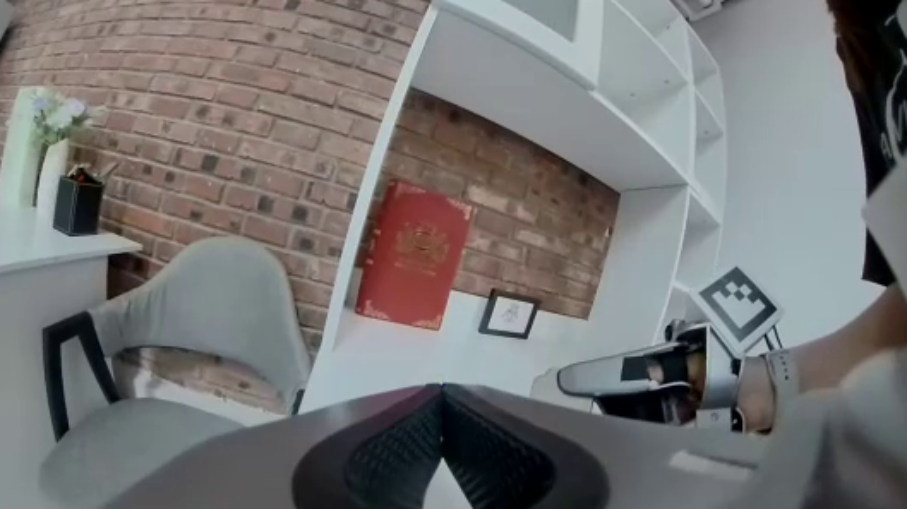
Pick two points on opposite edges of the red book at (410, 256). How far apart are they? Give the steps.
Actual size ≈ 17.8 cm
Endpoints: (370, 245), (456, 269)
Size in the image = √((456 − 370)² + (269 − 245)²) = 89 px
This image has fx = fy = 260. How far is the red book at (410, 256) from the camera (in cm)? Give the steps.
Distance from the camera = focal length × actual size / size in the image = 260 × 17.8 / 89 = 52.0 cm
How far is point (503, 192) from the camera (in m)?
0.70
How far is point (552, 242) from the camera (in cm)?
76.9
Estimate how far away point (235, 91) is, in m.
0.46
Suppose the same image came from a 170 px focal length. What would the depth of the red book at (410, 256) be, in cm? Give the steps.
Distance from the camera = focal length × actual size / size in the image = 170 × 17.8 / 89 = 34.0 cm
